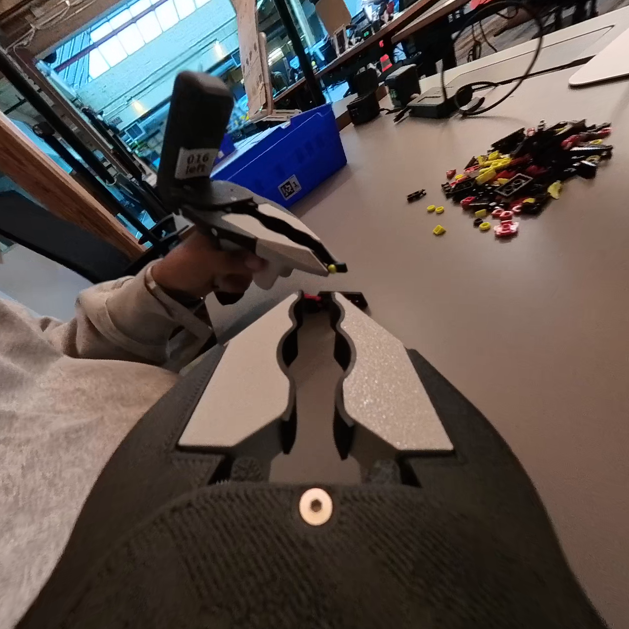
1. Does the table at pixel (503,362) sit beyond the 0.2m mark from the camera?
no
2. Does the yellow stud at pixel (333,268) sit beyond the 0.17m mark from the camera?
yes
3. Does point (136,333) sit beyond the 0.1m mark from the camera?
yes
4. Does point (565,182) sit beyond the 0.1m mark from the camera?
yes
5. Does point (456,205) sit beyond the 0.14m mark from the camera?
yes
